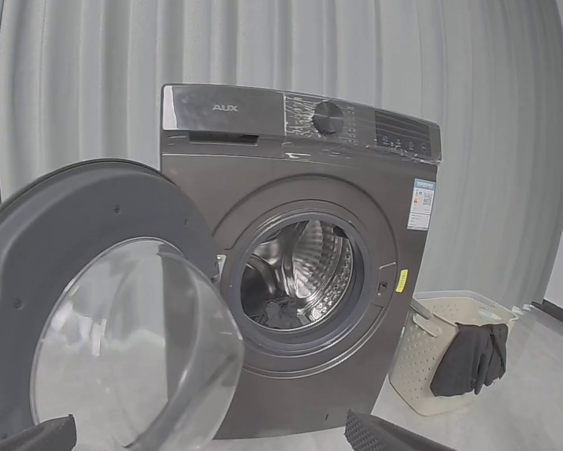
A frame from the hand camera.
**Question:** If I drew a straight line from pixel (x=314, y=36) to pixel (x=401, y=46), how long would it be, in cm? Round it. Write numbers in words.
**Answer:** Forty-four centimetres.

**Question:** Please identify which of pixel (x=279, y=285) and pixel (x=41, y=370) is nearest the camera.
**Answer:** Pixel (x=41, y=370).

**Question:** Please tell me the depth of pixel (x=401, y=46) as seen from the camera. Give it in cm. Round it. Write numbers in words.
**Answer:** One hundred nineteen centimetres.

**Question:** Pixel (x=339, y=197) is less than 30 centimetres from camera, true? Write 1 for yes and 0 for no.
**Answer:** 0

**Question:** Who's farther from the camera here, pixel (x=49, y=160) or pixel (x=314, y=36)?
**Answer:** Pixel (x=314, y=36).

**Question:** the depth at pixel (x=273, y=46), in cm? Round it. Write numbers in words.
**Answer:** Ninety-nine centimetres.

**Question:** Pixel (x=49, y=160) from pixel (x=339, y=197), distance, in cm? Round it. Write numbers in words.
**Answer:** Ninety-four centimetres.

